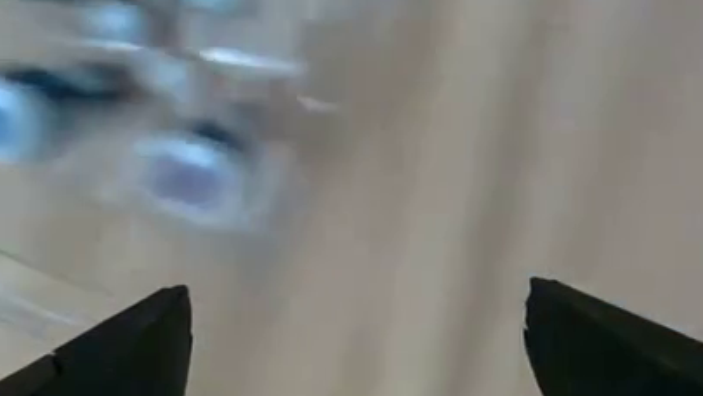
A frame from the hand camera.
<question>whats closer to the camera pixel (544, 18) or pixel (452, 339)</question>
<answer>Pixel (544, 18).</answer>
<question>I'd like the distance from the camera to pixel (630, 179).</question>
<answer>30 cm.</answer>
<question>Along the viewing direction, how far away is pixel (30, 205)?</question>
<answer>29 cm.</answer>
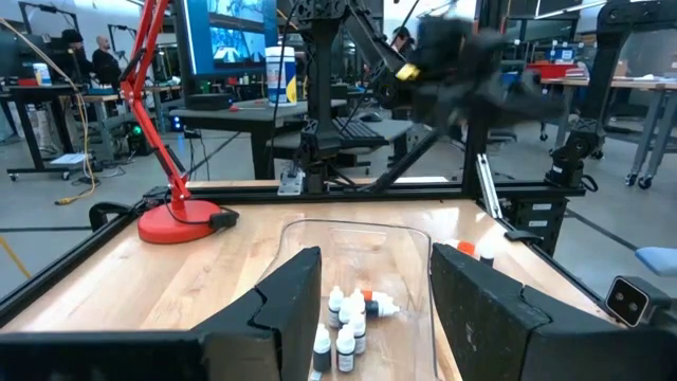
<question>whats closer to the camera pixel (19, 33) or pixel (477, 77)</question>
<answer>Pixel (477, 77).</answer>
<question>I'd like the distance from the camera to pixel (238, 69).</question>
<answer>131 cm.</answer>
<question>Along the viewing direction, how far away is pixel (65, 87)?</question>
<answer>334 cm.</answer>
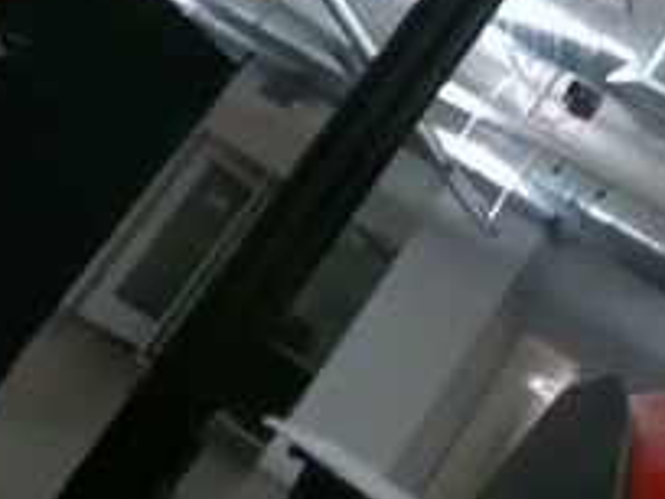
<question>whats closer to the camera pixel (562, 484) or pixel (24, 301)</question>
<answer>Pixel (562, 484).</answer>
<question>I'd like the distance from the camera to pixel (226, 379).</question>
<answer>63 cm.</answer>
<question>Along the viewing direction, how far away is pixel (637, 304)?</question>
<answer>491 cm.</answer>
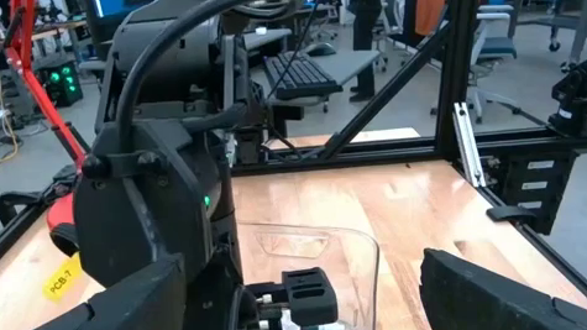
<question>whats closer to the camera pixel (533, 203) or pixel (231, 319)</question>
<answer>Pixel (231, 319).</answer>
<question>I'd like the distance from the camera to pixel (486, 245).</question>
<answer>51 cm.</answer>
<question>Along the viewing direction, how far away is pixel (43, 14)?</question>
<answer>450 cm.</answer>
